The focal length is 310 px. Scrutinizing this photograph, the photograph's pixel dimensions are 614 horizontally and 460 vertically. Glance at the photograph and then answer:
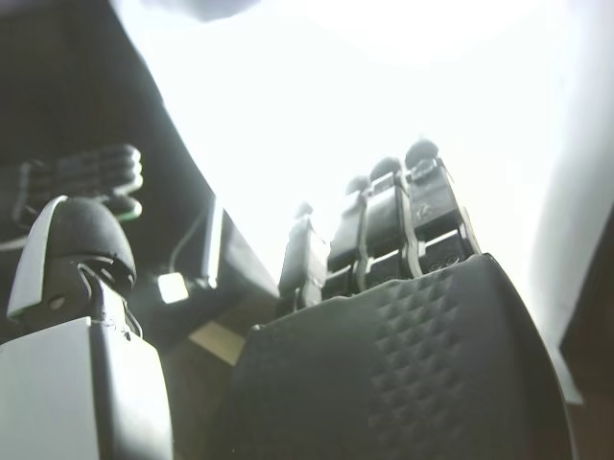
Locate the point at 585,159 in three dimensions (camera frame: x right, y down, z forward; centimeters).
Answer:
(24.8, -8.2, 30.1)

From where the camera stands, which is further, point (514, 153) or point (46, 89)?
point (46, 89)

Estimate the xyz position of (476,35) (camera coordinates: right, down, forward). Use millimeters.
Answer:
(133, -189, 282)

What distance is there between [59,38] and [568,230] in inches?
33.18

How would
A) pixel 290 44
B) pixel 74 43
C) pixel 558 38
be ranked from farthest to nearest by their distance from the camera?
1. pixel 74 43
2. pixel 290 44
3. pixel 558 38

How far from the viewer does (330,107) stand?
40.7 centimetres

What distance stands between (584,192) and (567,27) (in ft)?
0.516

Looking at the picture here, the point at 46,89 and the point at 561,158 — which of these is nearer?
the point at 561,158

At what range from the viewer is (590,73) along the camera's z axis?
258 mm

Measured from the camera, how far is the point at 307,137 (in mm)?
453

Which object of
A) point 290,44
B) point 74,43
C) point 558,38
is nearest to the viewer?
point 558,38

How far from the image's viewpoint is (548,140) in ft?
1.007

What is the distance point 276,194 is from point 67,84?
47.4cm

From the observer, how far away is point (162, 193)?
68.6 cm

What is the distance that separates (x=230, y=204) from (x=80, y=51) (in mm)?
368

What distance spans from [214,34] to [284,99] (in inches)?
4.79

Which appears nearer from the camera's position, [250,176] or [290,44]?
[290,44]

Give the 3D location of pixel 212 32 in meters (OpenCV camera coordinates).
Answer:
(-0.152, -0.280, 0.413)

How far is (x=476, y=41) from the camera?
285 mm

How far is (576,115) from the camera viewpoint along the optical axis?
0.927ft

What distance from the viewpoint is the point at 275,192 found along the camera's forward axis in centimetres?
55.8

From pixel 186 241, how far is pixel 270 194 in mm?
188

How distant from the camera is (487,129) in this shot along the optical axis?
327 mm
